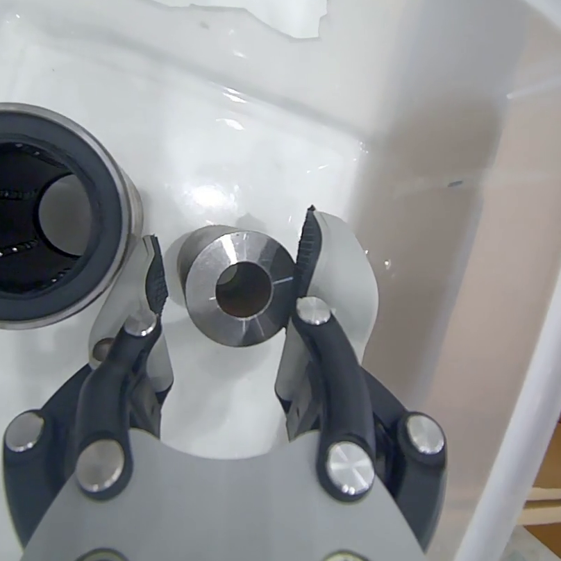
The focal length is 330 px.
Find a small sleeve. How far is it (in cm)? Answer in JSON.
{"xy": [251, 257], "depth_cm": 10.5}
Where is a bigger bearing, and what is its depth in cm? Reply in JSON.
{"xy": [106, 210], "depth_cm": 7.8}
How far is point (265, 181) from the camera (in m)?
0.159
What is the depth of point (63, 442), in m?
0.070
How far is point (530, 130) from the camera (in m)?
0.094
